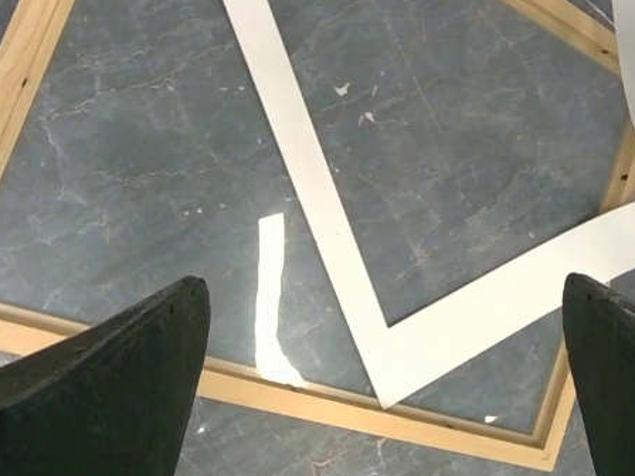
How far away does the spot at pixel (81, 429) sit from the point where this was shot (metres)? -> 0.094 metres
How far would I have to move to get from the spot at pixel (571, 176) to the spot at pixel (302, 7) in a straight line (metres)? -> 0.243 metres
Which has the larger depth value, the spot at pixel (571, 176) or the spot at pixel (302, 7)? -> the spot at pixel (571, 176)
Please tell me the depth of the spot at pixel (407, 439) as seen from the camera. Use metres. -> 0.425 metres
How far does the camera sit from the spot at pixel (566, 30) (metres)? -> 0.436 metres
